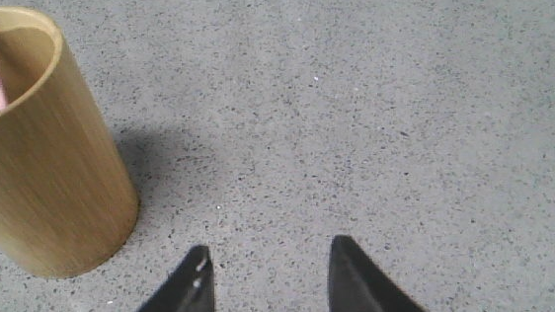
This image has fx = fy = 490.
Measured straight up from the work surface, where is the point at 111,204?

around 0.038 metres

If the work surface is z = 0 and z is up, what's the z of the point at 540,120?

around 0.000 metres

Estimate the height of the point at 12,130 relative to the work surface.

around 0.119 metres

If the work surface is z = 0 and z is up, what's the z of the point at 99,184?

around 0.058 metres

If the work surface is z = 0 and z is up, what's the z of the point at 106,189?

around 0.050 metres

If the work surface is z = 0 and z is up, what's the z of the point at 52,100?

around 0.119 metres

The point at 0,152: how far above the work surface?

around 0.112 metres

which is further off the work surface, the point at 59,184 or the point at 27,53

the point at 27,53

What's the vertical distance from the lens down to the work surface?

around 0.262 metres

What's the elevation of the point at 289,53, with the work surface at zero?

around 0.000 metres

